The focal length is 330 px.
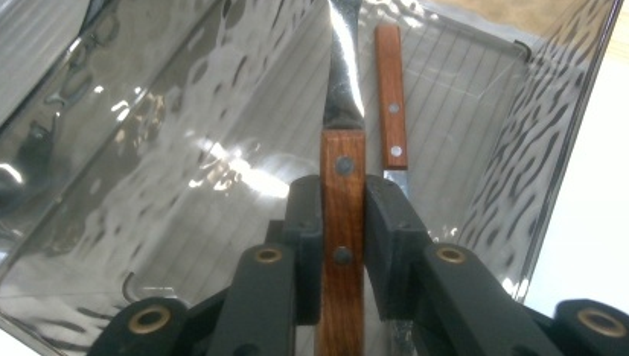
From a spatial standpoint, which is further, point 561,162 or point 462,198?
point 462,198

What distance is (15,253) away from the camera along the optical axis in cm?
10.6

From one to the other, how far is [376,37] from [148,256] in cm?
18.9

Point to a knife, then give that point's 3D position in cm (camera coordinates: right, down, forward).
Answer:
[340, 186], at (0.6, 0.2, 8.3)

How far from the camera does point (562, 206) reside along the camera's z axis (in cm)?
19.1

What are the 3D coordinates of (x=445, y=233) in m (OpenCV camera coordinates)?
(0.073, 0.031, 0.185)

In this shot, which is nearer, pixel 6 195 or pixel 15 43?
pixel 6 195

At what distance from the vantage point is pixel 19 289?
0.355 feet

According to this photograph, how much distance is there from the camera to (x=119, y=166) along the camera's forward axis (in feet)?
0.428

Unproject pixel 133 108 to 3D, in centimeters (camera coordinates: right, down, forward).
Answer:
(-6.9, -2.7, 12.6)

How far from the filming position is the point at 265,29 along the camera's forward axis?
0.189 m

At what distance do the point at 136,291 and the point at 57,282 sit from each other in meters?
0.056

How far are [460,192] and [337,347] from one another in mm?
138

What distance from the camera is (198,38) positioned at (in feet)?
0.461

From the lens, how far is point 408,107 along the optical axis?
0.208 m

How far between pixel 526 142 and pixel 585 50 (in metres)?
0.043

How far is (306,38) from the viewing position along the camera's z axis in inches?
8.74

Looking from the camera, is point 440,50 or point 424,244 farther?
point 440,50
